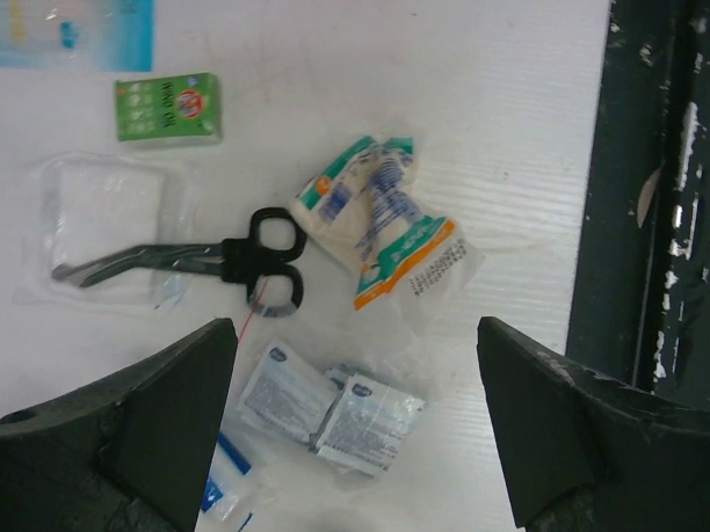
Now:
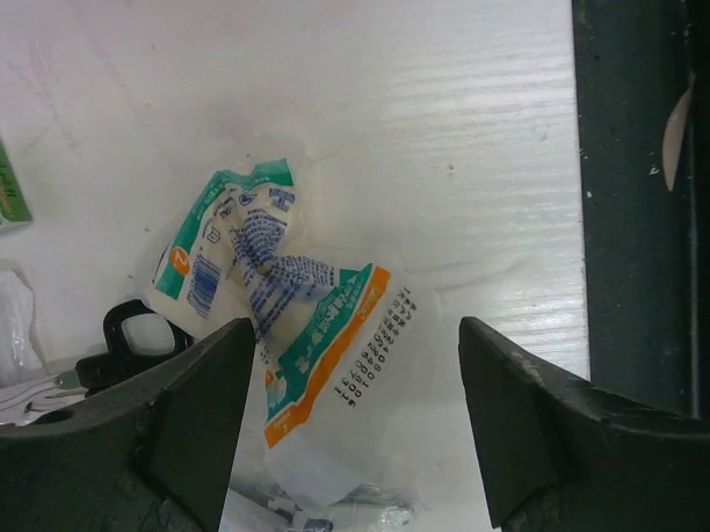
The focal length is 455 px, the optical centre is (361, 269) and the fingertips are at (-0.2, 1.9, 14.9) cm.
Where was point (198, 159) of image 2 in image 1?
[348, 129]
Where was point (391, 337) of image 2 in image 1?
[447, 265]
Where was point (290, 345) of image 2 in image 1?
[391, 244]
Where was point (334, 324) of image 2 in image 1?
[418, 241]
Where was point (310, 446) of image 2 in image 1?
[387, 310]
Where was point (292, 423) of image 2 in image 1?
[379, 292]
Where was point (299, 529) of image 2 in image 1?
[349, 387]
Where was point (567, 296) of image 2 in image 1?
[563, 278]
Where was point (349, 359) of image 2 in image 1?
[422, 266]
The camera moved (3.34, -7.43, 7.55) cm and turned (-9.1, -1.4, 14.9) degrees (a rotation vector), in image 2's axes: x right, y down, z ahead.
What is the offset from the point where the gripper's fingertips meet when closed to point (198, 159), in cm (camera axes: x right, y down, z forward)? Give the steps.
Match in image 1: (348, 129)
Lens distortion: small
Corrected for the turn = (348, 129) rotated by (9.1, 1.4, -14.9) degrees = (311, 54)
Shift in x = 311 - 198 = 113 px
Pixels from centre = 311 - 361 = -50 px
Depth = (focal length * move right - pixels from centre * move ahead) / shift = (455 * 3.34 - (-50) * 7.55) / 113 = (1519.7 - (-377.5)) / 113 = 1897.2 / 113 = 16.8 cm
Right of the camera = (x - centre x) * depth / focal length = (198 - 361) * 16.8 / 455 = -6.0 cm
Down from the camera = (y - centre y) * depth / focal length = (159 - 269) * 16.8 / 455 = -4.1 cm
Offset = (right, down, depth) - fingertips = (-6.0, -4.1, 16.8) - (-0.2, 1.9, 14.9) = (-5.8, -6.0, 1.9) cm
Between the fingers? no
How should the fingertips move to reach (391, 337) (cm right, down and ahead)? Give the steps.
Match in image 1: (447, 265)
Lens distortion: small
Corrected for the turn = (447, 265) rotated by (9.1, 1.4, -14.9) degrees = (447, 168)
Shift in y = 168 - 337 = -169 px
Pixels from centre = 168 - 269 = -101 px
Depth = (focal length * move down - pixels from centre * move ahead) / shift = (455 * (-7.43) - (-101) * 7.55) / (-169) = (-3380.65 - (-762.55)) / (-169) = -2618.1 / (-169) = 15.5 cm
Right of the camera = (x - centre x) * depth / focal length = (391 - 361) * 15.5 / 455 = 1.0 cm
Down from the camera = (y - centre y) * depth / focal length = (337 - 269) * 15.5 / 455 = 2.3 cm
Offset = (right, down, depth) - fingertips = (1.0, 2.3, 15.5) - (-0.2, 1.9, 14.9) = (1.2, 0.4, 0.6) cm
Between the fingers? yes
